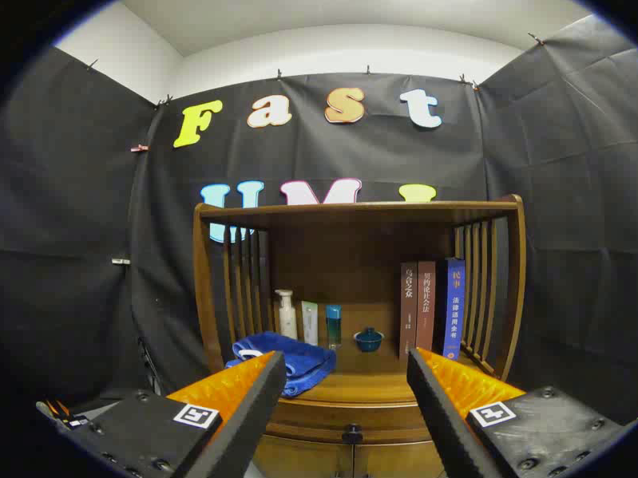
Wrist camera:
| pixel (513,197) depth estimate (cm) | 35.5 |
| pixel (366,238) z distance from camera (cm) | 72.7 |
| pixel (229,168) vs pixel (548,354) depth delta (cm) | 67.7 |
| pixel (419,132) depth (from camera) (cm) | 116.7 |
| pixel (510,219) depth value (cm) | 37.1 |
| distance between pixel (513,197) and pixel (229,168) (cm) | 123.0 |
